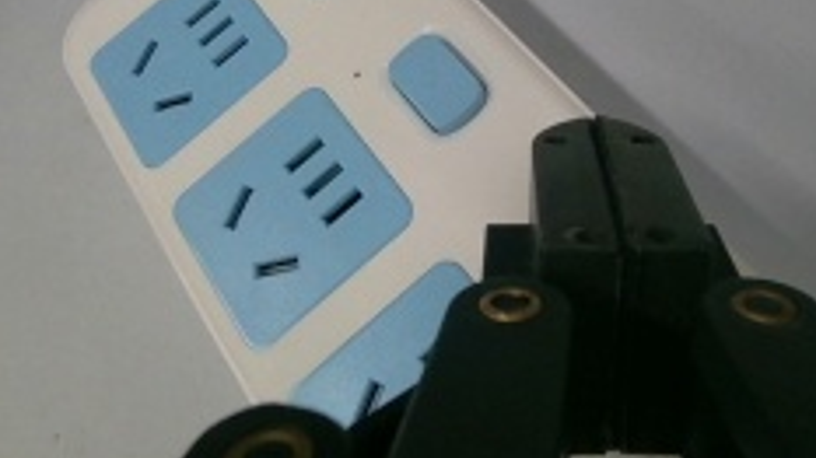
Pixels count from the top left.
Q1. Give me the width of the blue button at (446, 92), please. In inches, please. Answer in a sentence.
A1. The blue button at (446, 92) is roughly 0.5 inches across.

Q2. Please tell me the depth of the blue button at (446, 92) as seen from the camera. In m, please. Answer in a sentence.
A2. The blue button at (446, 92) is at a depth of 0.127 meters.

